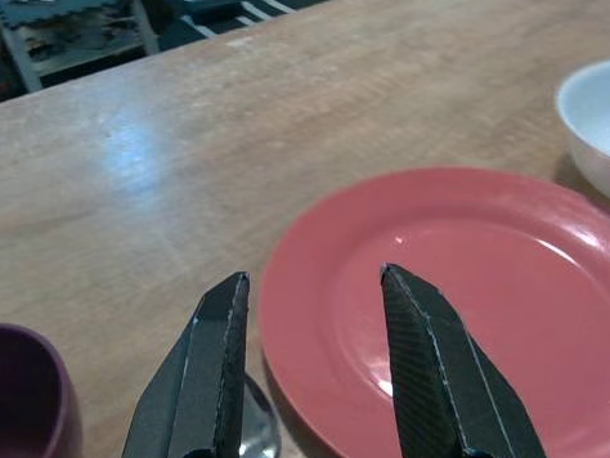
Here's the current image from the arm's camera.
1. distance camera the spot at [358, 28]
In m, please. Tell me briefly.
The distance between the lens and the spot at [358, 28] is 0.602 m.
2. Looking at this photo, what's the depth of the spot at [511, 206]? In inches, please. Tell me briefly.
From where the picture was taken, the spot at [511, 206] is about 12.9 in away.
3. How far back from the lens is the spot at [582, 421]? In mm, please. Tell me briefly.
From the viewpoint of this photo, the spot at [582, 421] is 234 mm away.
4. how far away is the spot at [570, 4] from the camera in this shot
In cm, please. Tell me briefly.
The spot at [570, 4] is at a depth of 61.2 cm.
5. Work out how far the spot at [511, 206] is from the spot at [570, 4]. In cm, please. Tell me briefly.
The spot at [511, 206] and the spot at [570, 4] are 41.2 cm apart.
